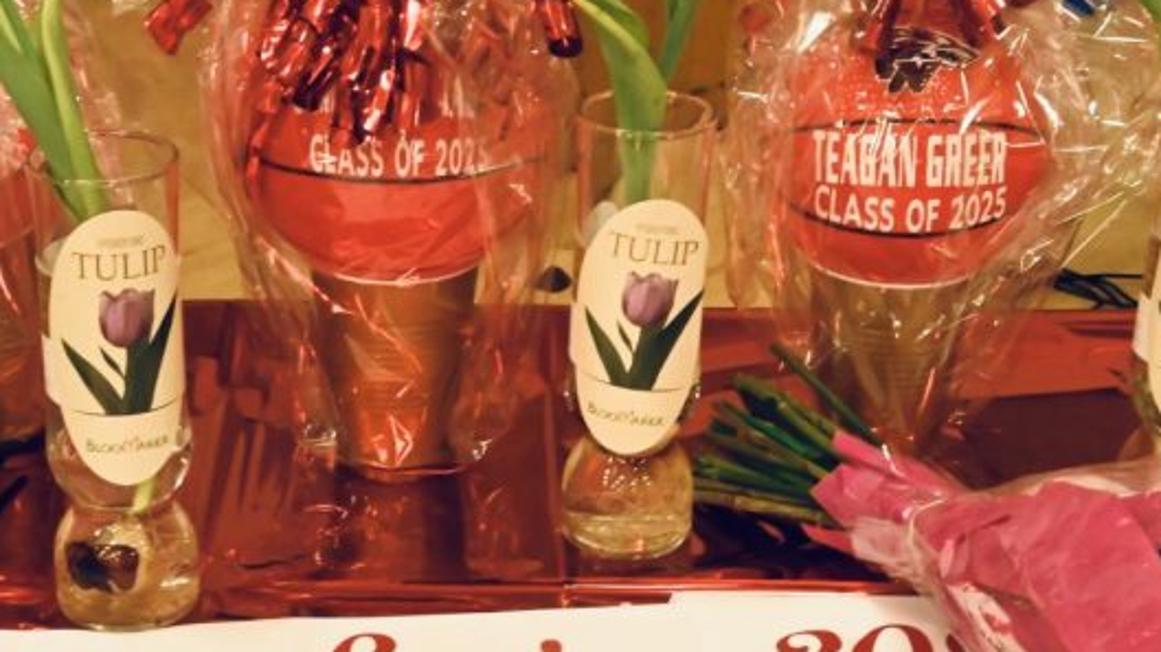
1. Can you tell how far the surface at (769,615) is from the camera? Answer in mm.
1338
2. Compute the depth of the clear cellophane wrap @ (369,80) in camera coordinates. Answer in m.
1.310
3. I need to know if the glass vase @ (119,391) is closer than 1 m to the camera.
no
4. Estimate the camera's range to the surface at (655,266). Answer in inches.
51.7
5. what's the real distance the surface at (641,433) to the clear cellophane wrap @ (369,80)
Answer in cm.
19.6
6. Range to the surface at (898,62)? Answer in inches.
53.1
